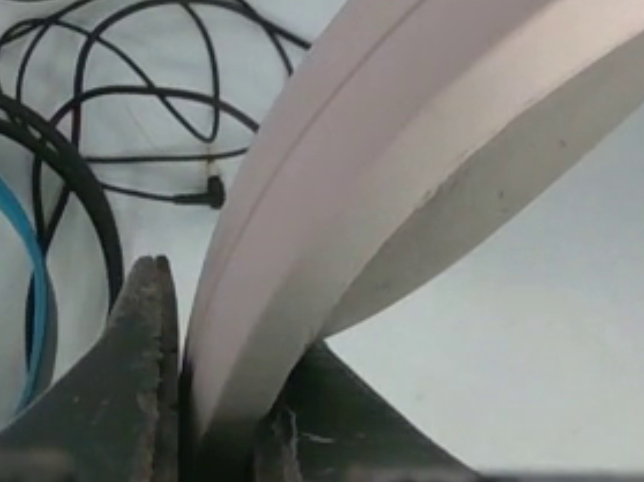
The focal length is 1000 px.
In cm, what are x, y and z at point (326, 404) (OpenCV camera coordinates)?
(0.0, 1.5, 9.3)

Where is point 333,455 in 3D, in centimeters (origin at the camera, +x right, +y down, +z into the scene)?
(0.1, 1.7, 8.1)

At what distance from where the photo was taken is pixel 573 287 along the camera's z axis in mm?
434

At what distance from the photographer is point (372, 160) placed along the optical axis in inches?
3.30

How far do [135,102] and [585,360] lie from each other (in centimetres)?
22.1

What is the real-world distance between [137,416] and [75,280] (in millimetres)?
334

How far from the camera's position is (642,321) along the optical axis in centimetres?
43.4

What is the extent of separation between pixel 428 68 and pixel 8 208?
1.017ft

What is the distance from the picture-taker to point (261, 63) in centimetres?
44.4

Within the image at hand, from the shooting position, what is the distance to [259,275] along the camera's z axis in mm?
90

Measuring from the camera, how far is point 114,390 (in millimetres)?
94

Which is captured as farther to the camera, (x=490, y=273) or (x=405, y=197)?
(x=490, y=273)

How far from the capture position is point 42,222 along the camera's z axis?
1.353 ft

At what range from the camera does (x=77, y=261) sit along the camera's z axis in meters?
0.41

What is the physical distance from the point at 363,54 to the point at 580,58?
2.2 centimetres

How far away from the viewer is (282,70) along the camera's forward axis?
444 millimetres

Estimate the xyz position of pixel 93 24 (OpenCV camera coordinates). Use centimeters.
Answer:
(-10.4, -9.9, 43.9)

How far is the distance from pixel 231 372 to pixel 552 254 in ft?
1.19

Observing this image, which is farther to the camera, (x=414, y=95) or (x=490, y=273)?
(x=490, y=273)

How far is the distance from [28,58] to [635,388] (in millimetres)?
294
